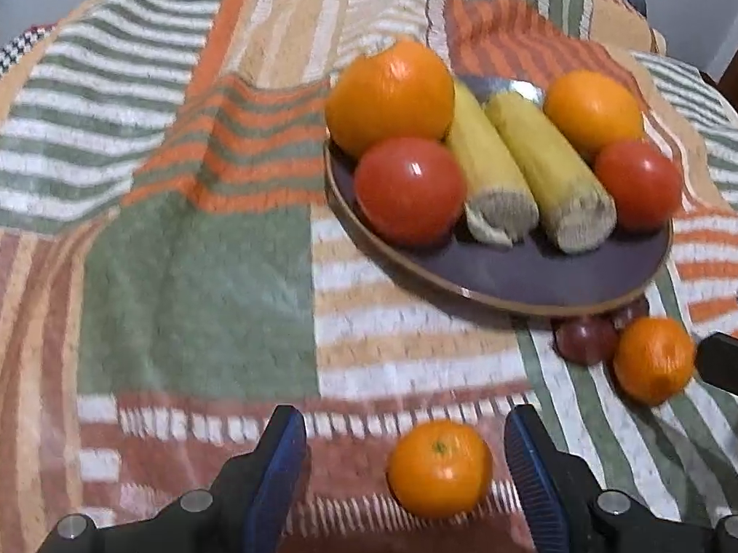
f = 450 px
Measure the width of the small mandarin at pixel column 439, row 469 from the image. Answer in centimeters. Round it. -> Approximately 3 cm.
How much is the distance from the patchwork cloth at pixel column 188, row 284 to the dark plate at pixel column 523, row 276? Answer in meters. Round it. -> Roughly 0.14 m.
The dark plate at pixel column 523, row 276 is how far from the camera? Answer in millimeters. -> Maybe 194 mm.
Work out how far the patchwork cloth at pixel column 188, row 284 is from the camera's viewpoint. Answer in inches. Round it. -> The patchwork cloth at pixel column 188, row 284 sits about 7 in away.
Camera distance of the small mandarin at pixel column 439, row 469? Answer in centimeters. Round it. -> Approximately 13 cm.
